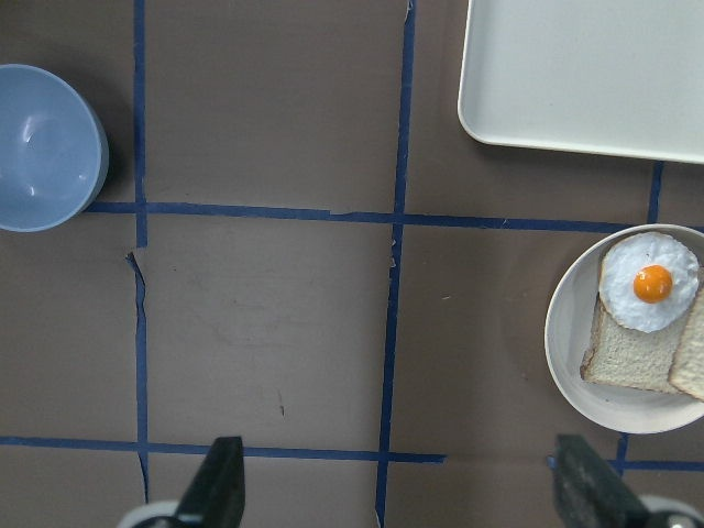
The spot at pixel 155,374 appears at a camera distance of 50.0 cm.
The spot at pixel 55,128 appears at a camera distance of 45.8 cm.
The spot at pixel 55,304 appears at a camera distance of 48.9 cm.
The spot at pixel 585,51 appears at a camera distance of 46.2 cm.
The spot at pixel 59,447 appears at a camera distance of 50.9 cm.
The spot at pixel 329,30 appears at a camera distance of 45.8 cm.
